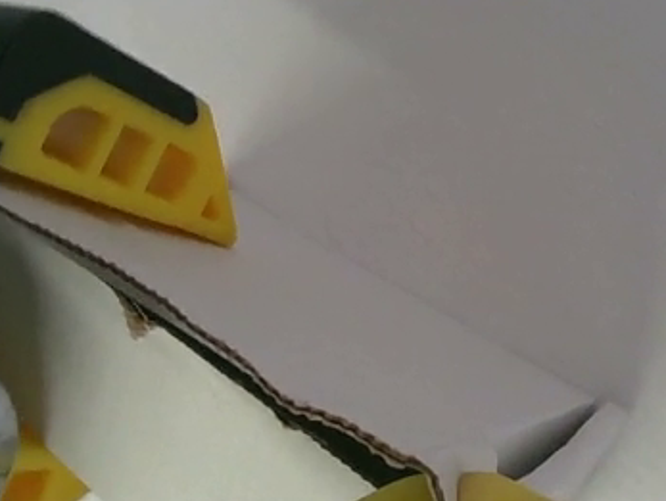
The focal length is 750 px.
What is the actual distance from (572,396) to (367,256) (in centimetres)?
7.6

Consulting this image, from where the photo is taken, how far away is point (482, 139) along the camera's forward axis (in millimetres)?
216

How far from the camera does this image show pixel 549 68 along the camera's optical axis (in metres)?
0.207

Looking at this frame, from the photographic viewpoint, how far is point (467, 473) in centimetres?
9.1

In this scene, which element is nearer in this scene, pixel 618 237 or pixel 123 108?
pixel 123 108

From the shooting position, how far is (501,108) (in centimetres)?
21.4

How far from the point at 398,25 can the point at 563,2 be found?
0.053 meters

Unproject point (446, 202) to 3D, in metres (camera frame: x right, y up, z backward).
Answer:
(0.034, 0.014, -0.221)

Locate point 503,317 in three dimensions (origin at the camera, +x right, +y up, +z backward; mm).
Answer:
(49, -19, -209)

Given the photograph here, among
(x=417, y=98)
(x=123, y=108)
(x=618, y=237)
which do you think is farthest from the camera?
(x=417, y=98)

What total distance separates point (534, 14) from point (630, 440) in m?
0.122

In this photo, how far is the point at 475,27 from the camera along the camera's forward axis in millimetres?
220

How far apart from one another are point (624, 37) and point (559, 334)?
0.084 metres

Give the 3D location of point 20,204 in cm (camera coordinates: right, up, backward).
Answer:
(-5.3, 0.8, -13.6)

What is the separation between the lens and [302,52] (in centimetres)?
25.1

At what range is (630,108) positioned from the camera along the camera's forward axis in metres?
0.195

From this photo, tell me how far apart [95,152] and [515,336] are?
12.1 cm

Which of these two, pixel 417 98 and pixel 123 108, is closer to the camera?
pixel 123 108

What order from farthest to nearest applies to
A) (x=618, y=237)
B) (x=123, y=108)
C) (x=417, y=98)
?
(x=417, y=98), (x=618, y=237), (x=123, y=108)

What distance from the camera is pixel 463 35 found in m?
0.221

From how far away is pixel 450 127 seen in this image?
0.727 ft

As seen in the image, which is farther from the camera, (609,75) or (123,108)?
(609,75)

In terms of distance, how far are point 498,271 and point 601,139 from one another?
0.155ft
